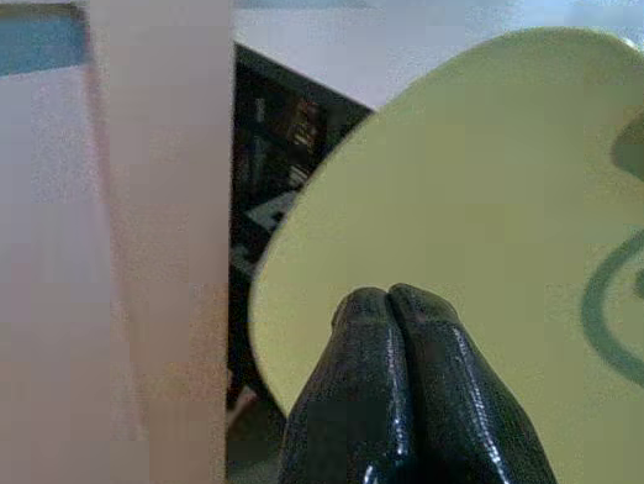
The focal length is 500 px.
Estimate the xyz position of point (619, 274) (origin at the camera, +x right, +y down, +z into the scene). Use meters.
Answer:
(0.118, 0.013, 0.192)

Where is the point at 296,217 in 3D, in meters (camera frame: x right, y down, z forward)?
(-0.014, -0.013, 0.287)

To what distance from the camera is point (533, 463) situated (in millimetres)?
60

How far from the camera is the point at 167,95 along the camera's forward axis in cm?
32.9

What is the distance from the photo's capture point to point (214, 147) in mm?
382

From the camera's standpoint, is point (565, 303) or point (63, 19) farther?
point (63, 19)

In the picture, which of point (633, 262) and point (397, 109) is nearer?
point (633, 262)

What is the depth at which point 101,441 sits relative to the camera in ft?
1.625

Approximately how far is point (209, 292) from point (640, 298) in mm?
368

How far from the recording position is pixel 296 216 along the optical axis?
287mm

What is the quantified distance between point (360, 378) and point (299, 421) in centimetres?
1.1

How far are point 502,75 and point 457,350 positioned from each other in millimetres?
197

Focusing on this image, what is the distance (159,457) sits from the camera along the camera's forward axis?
0.584m

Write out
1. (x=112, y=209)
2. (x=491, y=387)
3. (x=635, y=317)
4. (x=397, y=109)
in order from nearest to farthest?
(x=491, y=387) → (x=635, y=317) → (x=397, y=109) → (x=112, y=209)

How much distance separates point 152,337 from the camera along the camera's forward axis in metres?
0.459

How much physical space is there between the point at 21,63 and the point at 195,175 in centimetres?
13.7

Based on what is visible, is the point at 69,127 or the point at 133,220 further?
the point at 133,220

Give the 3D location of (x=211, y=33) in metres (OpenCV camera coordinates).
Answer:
(-0.070, -0.132, 0.327)

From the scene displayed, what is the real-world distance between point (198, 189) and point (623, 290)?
11.86 inches

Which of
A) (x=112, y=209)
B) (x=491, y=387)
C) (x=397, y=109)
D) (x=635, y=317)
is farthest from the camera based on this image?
(x=112, y=209)

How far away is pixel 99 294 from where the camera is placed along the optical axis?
0.394m

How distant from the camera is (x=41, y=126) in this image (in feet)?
0.969
